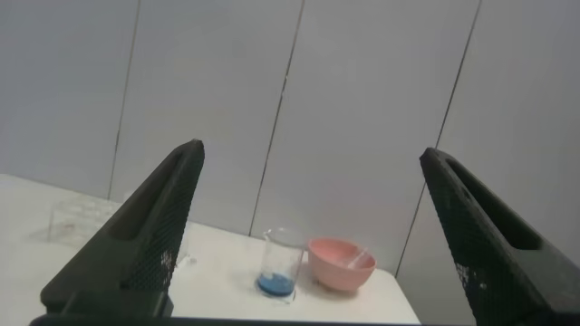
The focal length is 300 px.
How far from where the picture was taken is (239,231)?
786mm

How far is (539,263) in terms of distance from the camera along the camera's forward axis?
0.072 m

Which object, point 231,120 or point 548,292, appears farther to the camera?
point 231,120

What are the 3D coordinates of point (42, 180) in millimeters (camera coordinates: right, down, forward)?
(-679, 40, 803)

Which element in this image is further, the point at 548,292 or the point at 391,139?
the point at 391,139

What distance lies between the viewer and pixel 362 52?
2.302 ft

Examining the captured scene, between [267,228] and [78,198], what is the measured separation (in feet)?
1.660

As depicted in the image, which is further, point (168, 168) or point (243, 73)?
point (243, 73)

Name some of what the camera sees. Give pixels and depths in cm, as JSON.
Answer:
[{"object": "pink bowl", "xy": [340, 266], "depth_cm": 56.1}]

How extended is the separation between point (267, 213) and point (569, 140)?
75.4 cm

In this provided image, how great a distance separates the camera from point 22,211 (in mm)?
645

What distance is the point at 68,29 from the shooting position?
2.431 feet

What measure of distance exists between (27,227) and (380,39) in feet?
2.826

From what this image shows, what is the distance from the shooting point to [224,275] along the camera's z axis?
572mm

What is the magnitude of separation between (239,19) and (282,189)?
43.3 cm

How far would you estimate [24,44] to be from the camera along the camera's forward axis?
29.68 inches

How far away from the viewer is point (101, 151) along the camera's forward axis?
2.565 ft

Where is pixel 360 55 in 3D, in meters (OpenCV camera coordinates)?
(0.173, -0.265, 0.703)
